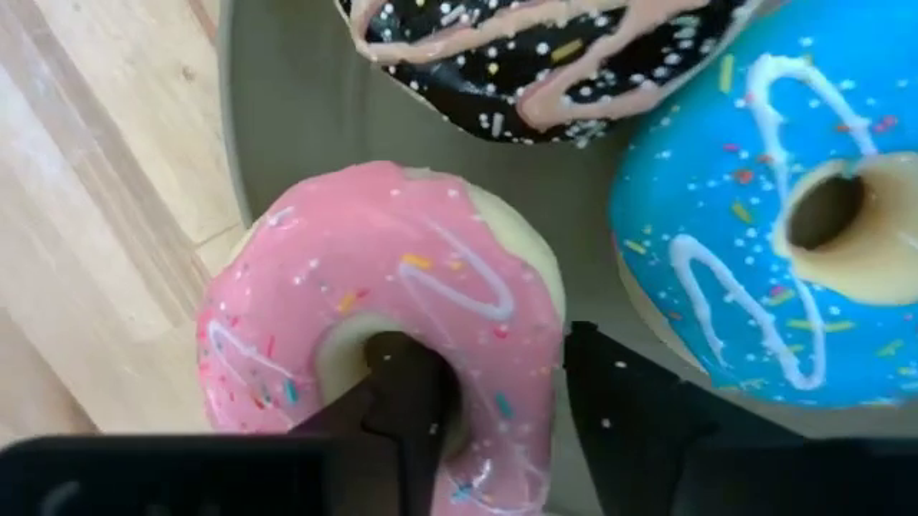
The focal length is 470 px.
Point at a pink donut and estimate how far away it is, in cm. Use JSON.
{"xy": [387, 250], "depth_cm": 7.6}
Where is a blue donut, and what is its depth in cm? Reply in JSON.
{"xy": [789, 313], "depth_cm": 8.3}
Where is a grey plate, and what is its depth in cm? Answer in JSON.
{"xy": [320, 115], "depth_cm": 12.0}
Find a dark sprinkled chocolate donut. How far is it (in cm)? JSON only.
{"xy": [534, 69], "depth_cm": 7.2}
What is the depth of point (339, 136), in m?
0.121
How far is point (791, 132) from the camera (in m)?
0.070
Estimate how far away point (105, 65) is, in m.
0.134
